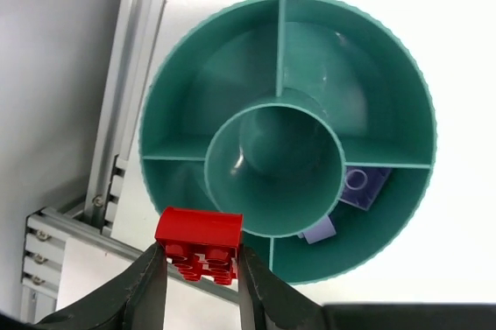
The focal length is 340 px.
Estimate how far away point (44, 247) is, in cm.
35.0
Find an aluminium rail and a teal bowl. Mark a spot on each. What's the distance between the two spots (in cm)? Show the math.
Aluminium rail: pixel (124, 96), depth ≈ 29.0 cm
Teal bowl: pixel (198, 79), depth ≈ 23.3 cm
Offset across the image ≈ 6.7 cm
Depth offset = 29.0 - 23.3 = 5.7 cm
Straight-line distance = √(offset across the image² + depth offset²) = √(6.7² + 5.7²) = 8.8 cm
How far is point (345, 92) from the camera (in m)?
0.22
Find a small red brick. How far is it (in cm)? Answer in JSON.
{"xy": [198, 236], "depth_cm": 13.3}
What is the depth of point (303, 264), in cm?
20.5
